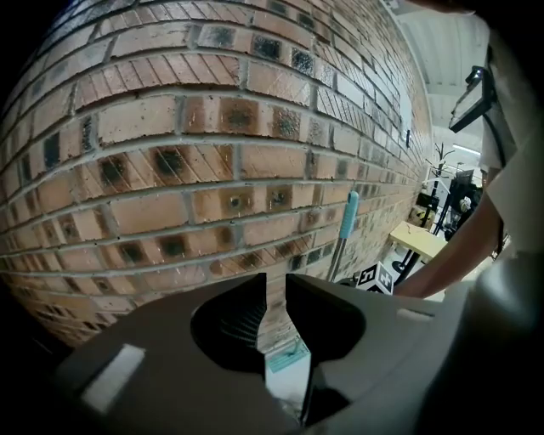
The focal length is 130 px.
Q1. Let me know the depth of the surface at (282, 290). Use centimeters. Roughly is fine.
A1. about 35 cm

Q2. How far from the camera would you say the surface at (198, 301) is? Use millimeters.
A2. about 50 mm

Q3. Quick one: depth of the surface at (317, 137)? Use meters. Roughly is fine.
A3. about 0.21 m

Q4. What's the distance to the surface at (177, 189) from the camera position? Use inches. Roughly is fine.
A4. about 6 in

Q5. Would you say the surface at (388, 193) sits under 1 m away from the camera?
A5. yes

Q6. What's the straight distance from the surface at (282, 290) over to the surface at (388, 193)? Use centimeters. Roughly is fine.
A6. about 64 cm

